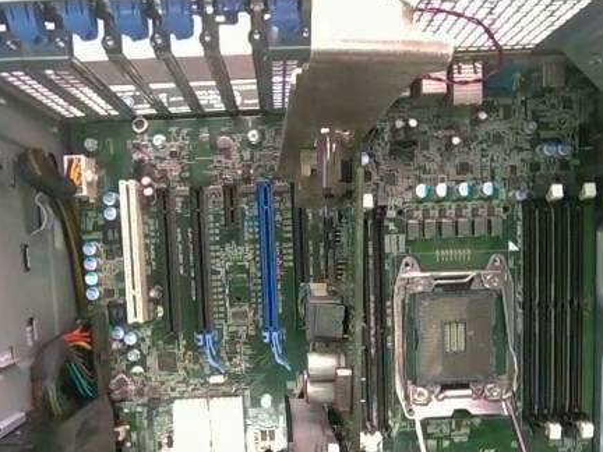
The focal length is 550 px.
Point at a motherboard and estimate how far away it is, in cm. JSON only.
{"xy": [224, 269], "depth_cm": 34.3}
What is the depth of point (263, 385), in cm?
34.9
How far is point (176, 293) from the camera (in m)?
0.343
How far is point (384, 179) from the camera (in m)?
0.339
